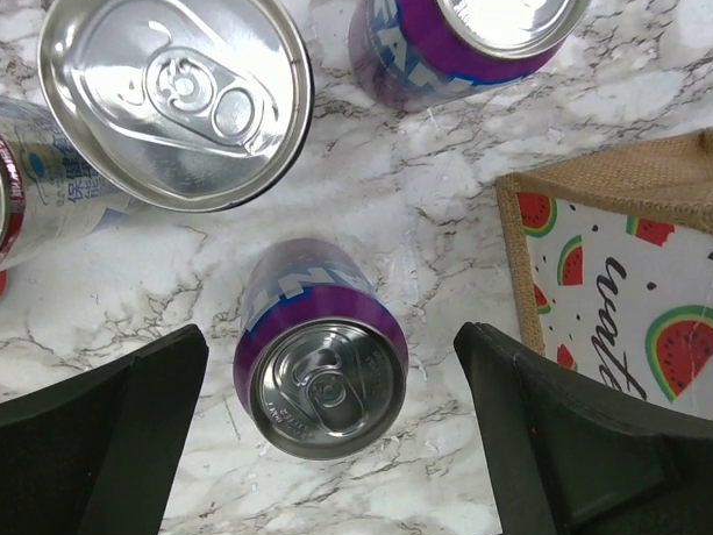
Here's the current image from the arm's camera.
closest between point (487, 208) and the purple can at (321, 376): purple can at (321, 376)
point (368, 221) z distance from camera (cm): 26.0
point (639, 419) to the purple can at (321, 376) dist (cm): 9.7
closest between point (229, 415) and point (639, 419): point (639, 419)
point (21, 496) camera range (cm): 6.6
